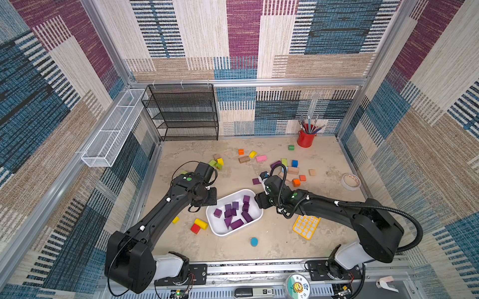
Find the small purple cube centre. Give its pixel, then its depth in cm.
(217, 213), 89.6 cm
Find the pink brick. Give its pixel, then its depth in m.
(260, 158), 1.116 m
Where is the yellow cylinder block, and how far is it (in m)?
(203, 225), 0.860 m
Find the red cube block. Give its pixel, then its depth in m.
(195, 228), 0.859 m
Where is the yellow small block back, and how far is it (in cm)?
(253, 153), 114.1 cm
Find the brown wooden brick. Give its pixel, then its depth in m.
(243, 159), 1.106 m
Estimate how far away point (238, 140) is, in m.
1.23
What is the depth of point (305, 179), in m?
1.02
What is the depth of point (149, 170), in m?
1.14
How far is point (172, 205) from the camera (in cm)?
51.1
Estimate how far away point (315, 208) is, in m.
0.57
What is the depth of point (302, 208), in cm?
60.4
